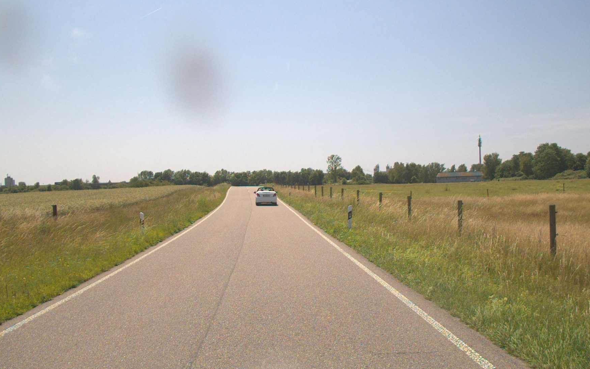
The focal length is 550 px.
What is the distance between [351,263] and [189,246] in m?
6.41

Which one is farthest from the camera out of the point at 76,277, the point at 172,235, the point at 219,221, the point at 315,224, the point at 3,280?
the point at 219,221

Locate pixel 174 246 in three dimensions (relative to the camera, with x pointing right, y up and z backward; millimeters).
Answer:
(-3641, -1781, -16472)

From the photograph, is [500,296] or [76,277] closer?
[500,296]

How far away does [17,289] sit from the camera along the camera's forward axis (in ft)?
28.6

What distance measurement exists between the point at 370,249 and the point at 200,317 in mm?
7002

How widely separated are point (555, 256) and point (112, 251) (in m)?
9.90

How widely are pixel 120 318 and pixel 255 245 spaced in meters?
8.47

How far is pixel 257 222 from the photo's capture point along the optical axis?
1012 inches

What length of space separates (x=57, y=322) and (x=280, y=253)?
23.0ft

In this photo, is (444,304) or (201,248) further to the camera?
(201,248)

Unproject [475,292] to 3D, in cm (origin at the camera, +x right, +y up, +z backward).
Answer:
(251, -143, -760)

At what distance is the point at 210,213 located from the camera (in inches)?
1413

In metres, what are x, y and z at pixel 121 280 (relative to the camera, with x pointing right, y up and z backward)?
(-3.31, -1.75, -10.39)

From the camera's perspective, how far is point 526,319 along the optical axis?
5.79 m

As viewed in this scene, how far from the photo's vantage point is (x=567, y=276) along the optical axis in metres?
9.59

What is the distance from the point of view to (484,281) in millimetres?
7945

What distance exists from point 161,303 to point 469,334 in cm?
422

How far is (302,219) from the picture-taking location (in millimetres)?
27438

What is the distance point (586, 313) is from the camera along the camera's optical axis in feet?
22.8

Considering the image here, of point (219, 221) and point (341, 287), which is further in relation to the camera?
point (219, 221)

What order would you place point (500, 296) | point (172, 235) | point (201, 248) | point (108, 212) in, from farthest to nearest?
point (108, 212) → point (172, 235) → point (201, 248) → point (500, 296)

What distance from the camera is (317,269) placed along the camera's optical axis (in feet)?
35.5
